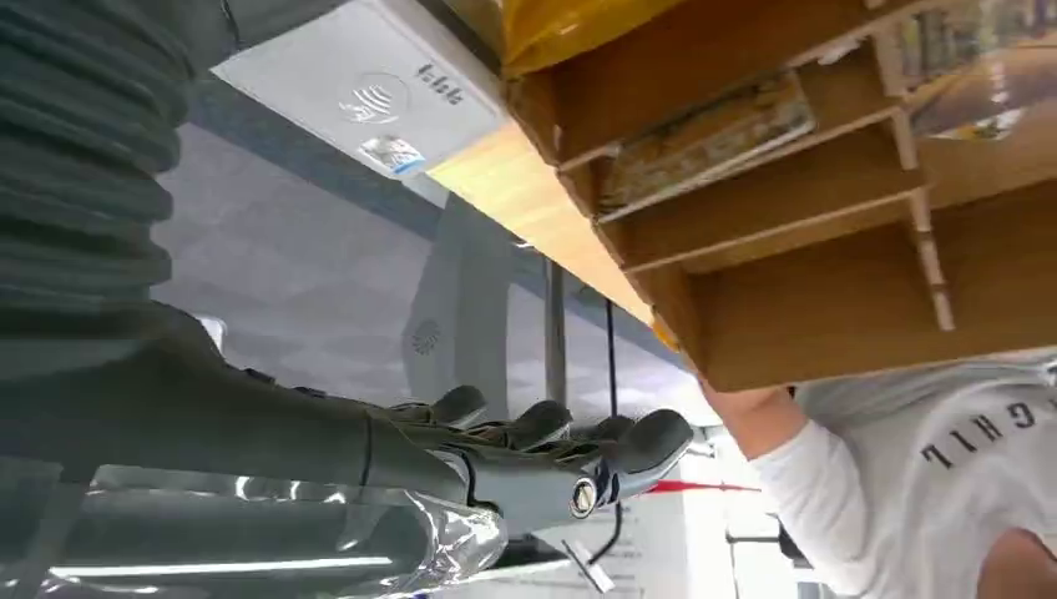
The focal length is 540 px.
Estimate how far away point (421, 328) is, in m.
1.36
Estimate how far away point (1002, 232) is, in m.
0.19
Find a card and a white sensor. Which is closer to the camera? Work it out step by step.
Card: pixel (704, 124), depth ≈ 16.1 cm
White sensor: pixel (362, 87), depth ≈ 21.0 cm
Depths: 16.1 < 21.0
Closer: card
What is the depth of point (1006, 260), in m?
0.19
